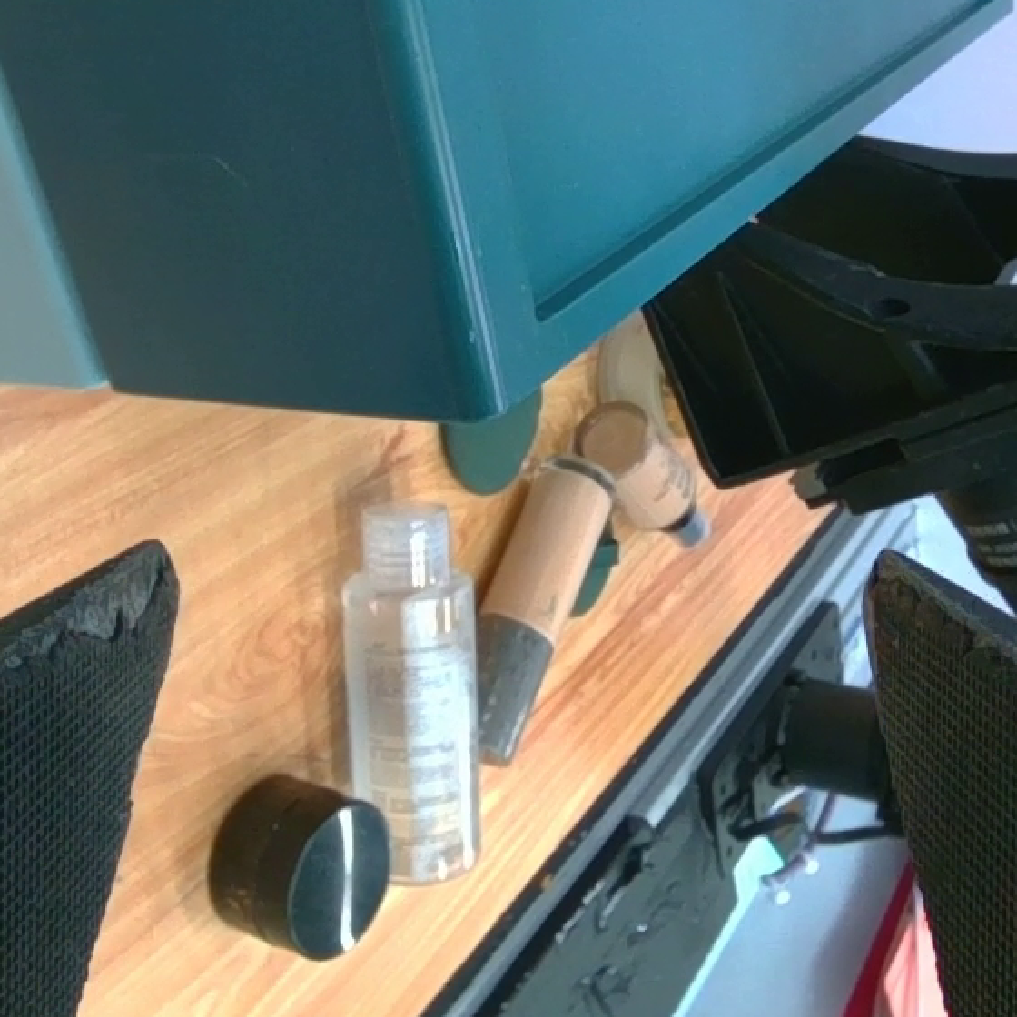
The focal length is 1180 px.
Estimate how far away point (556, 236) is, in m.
0.171
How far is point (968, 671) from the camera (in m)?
0.113
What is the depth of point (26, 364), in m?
0.205
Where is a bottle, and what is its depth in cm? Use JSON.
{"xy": [413, 685], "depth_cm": 35.7}
